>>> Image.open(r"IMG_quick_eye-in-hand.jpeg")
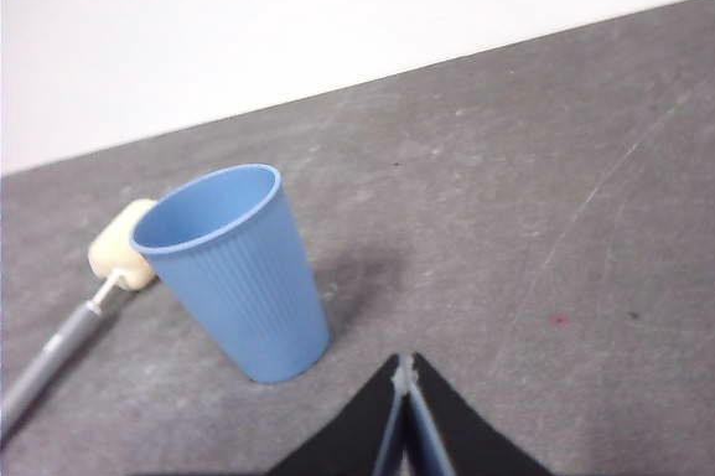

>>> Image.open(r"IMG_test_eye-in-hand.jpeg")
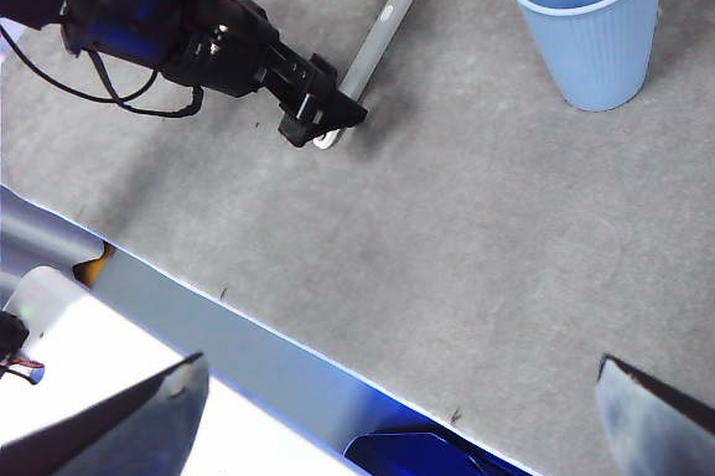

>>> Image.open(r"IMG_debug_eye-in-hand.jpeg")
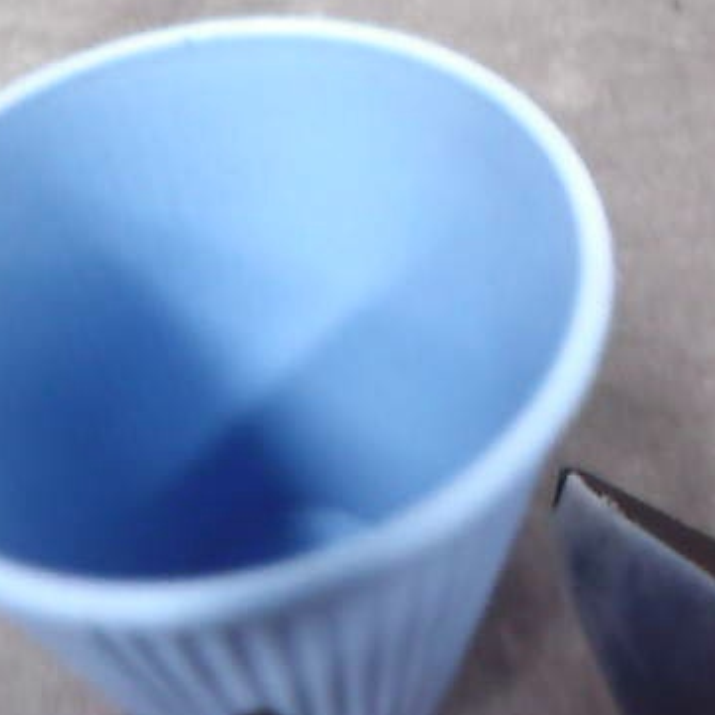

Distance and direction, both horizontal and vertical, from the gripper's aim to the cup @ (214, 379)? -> 0.6 centimeters left and 0.4 centimeters up, then it's aligned.
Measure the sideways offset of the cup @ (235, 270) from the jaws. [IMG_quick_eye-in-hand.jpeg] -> Something like 8.2 centimeters left.
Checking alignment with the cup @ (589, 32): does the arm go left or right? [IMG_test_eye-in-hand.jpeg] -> The answer is right.
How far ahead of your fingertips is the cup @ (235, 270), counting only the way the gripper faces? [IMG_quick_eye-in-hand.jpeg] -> 13.6 centimeters along the approach axis.
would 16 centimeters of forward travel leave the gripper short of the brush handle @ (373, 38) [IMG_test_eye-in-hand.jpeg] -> Yes.
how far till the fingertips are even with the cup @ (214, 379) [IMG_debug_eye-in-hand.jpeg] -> About 2.8 centimeters.
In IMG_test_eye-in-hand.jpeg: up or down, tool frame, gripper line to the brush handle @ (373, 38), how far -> Looks like 7.5 centimeters up.
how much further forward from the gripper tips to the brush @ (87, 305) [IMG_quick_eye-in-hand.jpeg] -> Looks like 26.6 centimeters.
